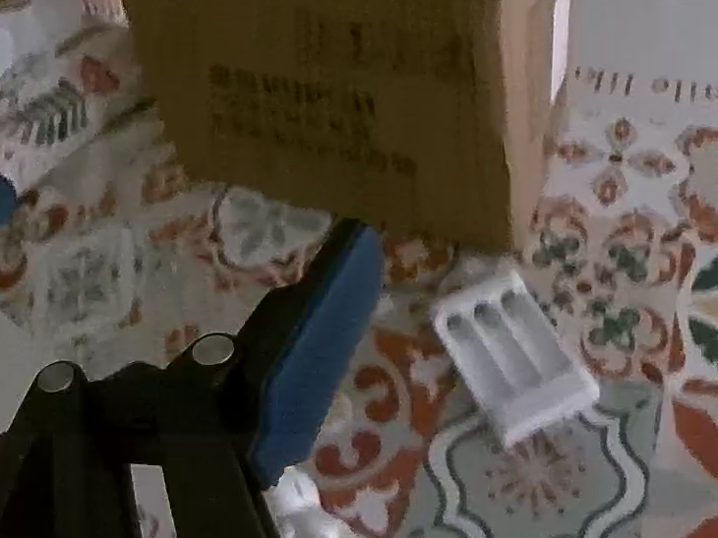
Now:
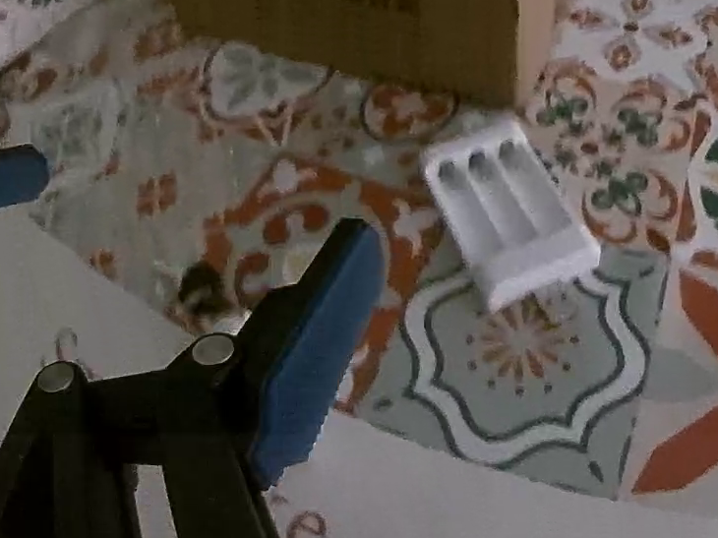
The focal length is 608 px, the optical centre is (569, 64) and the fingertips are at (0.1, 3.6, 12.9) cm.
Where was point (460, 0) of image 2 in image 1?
[454, 165]
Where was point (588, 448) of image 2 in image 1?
out of view
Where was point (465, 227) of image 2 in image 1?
[475, 373]
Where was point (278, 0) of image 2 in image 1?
[279, 155]
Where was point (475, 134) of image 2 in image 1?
[478, 284]
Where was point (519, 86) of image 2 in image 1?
[515, 231]
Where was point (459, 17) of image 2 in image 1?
[455, 179]
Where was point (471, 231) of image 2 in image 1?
[481, 376]
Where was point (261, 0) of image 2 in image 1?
[262, 153]
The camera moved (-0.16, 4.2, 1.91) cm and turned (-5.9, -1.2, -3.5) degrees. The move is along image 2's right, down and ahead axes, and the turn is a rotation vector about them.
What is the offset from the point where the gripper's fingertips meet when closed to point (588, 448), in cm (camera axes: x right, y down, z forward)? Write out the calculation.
In image 1: out of view, so can't triangulate
Depth by eye: about 16.9 cm
Right of the camera: about 0.6 cm
Down from the camera: about 12.5 cm
From the fingertips = (right, down, depth) - fingertips = (0.6, 12.5, 16.9) - (0.1, 3.6, 12.9) = (0.5, 8.9, 4.0) cm
If I closed now, would that point be between the fingertips? no
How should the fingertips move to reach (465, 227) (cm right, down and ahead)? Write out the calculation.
In image 1: (475, 373)
Lens distortion: too large to triangulate
Depth by eye: about 22.7 cm
Right of the camera: about -4.0 cm
Down from the camera: about 6.3 cm
From the fingertips = (right, down, depth) - fingertips = (-4.0, 6.3, 22.7) - (0.1, 3.6, 12.9) = (-4.1, 2.7, 9.8) cm
If I closed now, would that point be between the fingertips? no
